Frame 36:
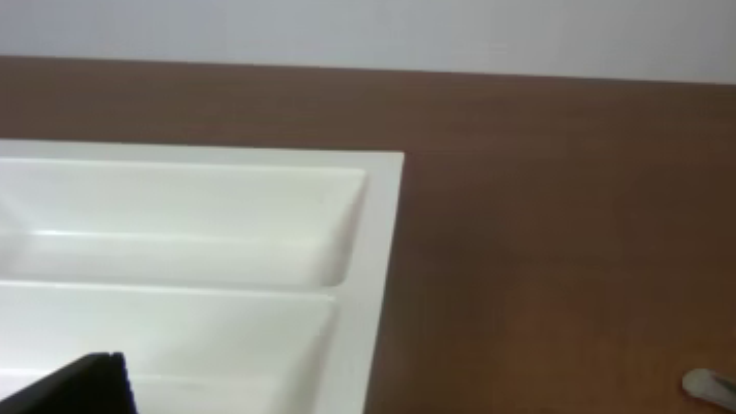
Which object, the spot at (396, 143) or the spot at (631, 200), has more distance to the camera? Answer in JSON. {"estimate": "spot at (396, 143)"}
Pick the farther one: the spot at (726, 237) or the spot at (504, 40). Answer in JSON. {"estimate": "spot at (504, 40)"}
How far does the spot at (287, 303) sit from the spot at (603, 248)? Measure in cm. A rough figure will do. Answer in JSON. {"estimate_cm": 20}
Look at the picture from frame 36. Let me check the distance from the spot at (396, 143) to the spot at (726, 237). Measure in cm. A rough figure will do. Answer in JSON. {"estimate_cm": 24}
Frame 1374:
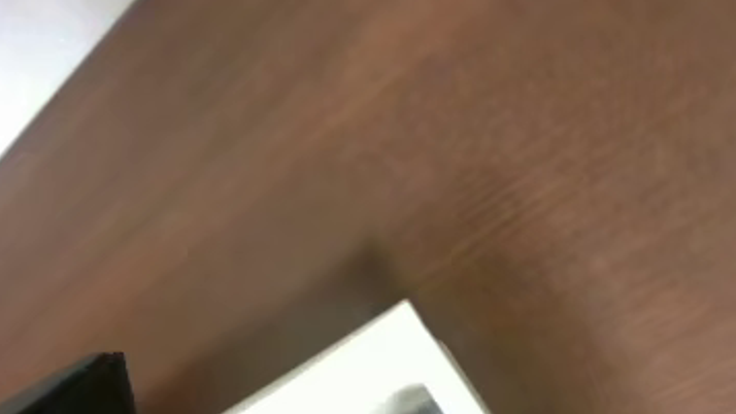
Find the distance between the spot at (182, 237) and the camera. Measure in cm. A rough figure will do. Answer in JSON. {"estimate_cm": 45}
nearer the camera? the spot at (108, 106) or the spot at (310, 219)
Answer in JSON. {"estimate": "spot at (310, 219)"}
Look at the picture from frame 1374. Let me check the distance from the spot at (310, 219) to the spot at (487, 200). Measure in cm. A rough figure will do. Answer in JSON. {"estimate_cm": 11}
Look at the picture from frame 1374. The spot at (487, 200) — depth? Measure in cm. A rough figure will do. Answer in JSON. {"estimate_cm": 34}
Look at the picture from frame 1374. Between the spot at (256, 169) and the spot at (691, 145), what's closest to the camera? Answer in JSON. {"estimate": "spot at (691, 145)"}
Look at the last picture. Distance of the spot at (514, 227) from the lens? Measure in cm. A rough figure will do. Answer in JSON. {"estimate_cm": 34}
